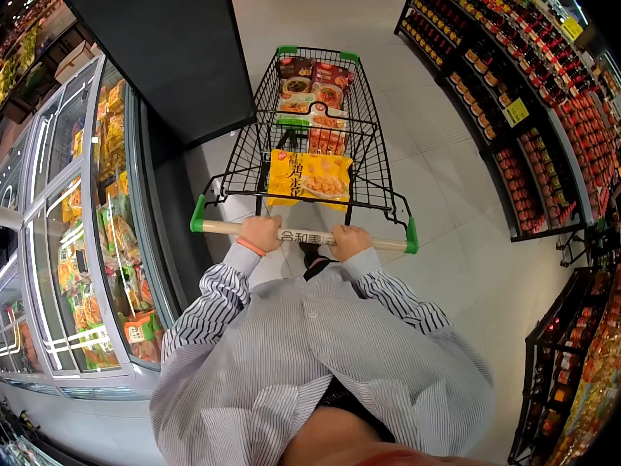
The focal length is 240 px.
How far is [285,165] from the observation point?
27.36 inches

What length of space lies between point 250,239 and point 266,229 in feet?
0.125

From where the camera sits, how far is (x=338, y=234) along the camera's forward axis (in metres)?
0.486

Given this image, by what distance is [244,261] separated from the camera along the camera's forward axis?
45.2 cm

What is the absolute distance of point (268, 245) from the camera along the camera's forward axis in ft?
1.592

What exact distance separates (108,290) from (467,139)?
97.11 inches

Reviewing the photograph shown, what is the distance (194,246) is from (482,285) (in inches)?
79.59

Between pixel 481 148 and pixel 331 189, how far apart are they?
1787 millimetres

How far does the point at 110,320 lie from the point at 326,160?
0.824m

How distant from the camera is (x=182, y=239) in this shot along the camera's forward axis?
1.271 metres

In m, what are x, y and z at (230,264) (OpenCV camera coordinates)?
(-0.157, 0.063, 0.448)

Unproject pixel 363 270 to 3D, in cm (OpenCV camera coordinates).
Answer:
(10.9, 7.6, 47.9)

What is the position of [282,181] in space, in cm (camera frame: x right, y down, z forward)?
(-8.2, -15.0, 68.9)

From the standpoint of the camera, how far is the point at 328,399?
16.6 cm

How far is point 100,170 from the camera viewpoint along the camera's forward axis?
860 mm

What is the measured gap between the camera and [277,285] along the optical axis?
1.699 ft

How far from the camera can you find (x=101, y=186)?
0.926m

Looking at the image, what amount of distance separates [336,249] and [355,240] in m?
0.049
